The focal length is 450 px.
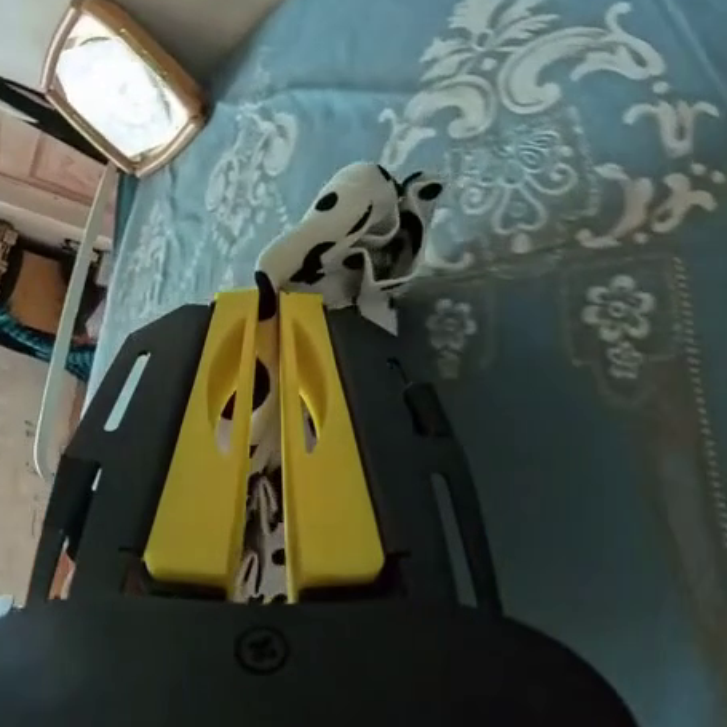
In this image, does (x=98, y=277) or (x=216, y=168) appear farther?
(x=98, y=277)

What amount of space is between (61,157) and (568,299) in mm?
1961

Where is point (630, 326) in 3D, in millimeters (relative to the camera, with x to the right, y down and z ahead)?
(162, -17, 248)

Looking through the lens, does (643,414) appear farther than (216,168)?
No

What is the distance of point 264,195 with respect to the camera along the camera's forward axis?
1.898ft

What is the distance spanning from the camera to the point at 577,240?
0.913ft

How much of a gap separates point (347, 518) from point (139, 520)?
0.033 metres

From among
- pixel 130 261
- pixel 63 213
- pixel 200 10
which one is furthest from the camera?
pixel 63 213

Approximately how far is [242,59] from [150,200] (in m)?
0.426

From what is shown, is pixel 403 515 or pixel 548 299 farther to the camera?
pixel 548 299

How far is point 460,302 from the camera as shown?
1.109ft

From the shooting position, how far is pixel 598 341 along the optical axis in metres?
0.263

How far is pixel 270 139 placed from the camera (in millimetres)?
591

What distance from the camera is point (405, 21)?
1.368 ft

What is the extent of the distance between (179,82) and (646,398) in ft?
3.078

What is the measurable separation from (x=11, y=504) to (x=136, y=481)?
3828 millimetres

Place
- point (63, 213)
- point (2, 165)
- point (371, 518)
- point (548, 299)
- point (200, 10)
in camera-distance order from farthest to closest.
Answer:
1. point (63, 213)
2. point (2, 165)
3. point (200, 10)
4. point (548, 299)
5. point (371, 518)

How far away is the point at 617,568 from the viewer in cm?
22.5

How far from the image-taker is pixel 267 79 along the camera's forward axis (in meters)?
0.635

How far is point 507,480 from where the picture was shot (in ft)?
0.946

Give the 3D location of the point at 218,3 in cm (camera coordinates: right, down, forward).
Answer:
(-25.7, -70.7, 66.4)

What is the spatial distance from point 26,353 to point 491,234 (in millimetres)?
3138

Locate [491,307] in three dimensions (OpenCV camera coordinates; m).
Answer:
(0.093, -0.038, 0.320)
